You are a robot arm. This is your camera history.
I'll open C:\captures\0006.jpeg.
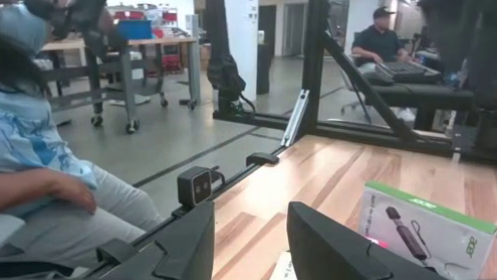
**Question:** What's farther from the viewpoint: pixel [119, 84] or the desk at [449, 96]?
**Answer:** pixel [119, 84]

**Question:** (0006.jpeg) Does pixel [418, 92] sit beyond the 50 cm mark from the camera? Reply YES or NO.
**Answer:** YES

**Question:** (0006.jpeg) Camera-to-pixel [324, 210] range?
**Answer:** 47.7 cm

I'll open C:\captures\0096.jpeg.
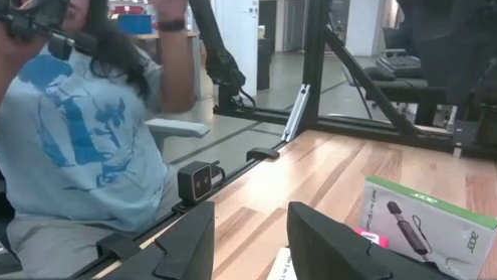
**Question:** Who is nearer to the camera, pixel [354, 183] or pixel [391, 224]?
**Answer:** pixel [391, 224]

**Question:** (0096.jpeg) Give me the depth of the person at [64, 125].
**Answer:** 51.3 cm

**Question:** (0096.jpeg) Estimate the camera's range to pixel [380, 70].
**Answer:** 116.6 cm

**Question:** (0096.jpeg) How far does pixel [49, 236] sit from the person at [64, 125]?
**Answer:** 18.8 cm

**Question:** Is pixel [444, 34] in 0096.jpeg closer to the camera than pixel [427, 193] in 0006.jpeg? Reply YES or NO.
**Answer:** YES

